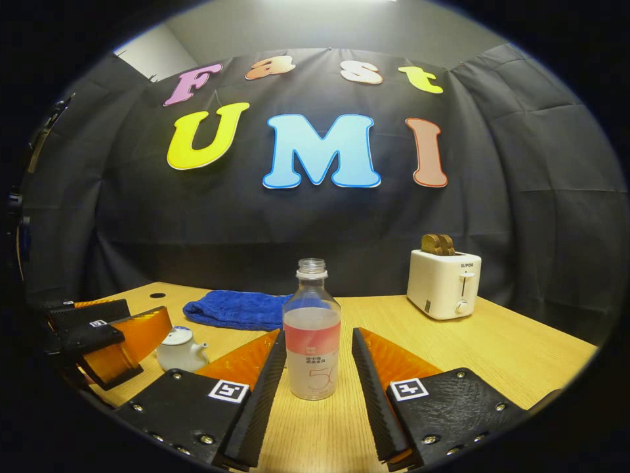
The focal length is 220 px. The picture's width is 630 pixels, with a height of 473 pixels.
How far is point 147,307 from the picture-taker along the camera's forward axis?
393 millimetres

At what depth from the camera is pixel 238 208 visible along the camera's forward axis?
591 millimetres

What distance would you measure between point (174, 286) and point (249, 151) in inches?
22.93

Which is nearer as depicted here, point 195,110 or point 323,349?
point 323,349

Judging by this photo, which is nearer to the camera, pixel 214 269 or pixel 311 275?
pixel 311 275

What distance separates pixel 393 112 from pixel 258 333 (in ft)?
2.616

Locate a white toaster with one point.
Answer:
[444,282]

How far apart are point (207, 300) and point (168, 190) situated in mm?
480

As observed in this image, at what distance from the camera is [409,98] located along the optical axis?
55.0 centimetres

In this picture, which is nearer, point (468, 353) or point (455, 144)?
point (468, 353)

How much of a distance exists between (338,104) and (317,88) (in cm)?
12.2

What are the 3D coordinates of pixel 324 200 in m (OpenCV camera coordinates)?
(0.026, -0.113, 0.578)

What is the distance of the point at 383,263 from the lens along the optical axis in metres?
0.582

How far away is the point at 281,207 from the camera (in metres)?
0.585

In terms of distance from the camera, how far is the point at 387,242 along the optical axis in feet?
1.893

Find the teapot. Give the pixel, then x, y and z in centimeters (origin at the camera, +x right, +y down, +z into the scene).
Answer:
(180, 351), at (-16.0, 15.2, 17.3)

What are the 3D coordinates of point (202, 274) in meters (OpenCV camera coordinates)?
(-0.374, 0.142, 0.617)

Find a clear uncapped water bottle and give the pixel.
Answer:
(310, 341)

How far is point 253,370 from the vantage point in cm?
8.2

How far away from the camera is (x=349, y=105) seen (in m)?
0.564
